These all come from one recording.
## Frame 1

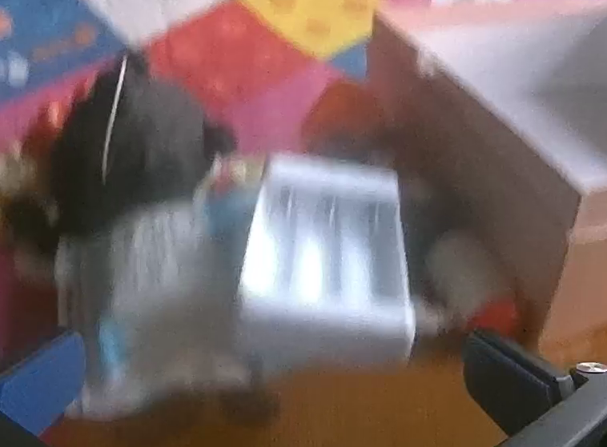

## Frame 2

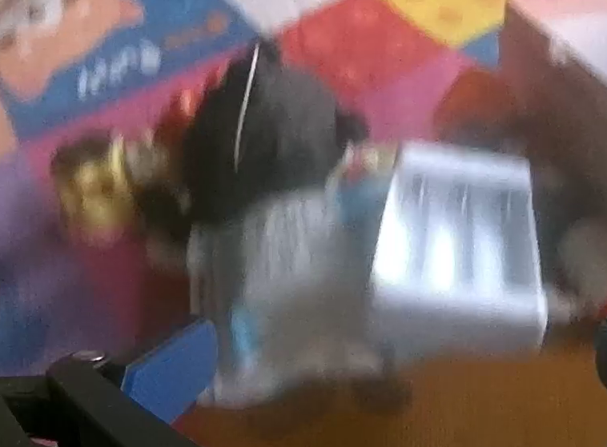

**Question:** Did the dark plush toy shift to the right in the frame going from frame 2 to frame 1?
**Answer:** no

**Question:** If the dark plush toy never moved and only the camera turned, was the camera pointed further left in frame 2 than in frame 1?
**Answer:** yes

